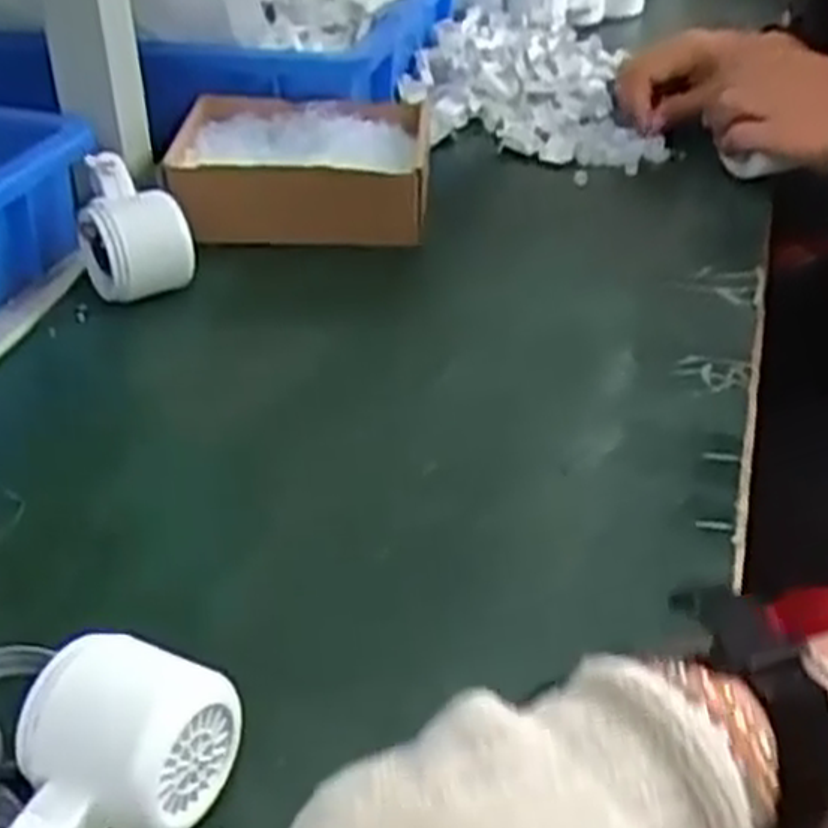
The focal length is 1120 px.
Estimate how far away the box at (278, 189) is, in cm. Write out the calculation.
Opposite edges: (160, 168), (429, 172)
Actual span ~ 18.8 cm
Span in the image = sqrt((429 - 160)**2 + (172 - 168)**2) = 269 px
Distance from the camera = focal length * actual span / span in the image = 1120 * 18.8 / 269 = 78.3 cm
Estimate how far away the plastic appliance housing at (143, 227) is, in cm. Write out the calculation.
Opposite edges: (111, 151), (111, 304)
Actual span ~ 9.2 cm
Span in the image = 304 - 151 = 153 px
Distance from the camera = focal length * actual span / span in the image = 1120 * 9.2 / 153 = 67.3 cm
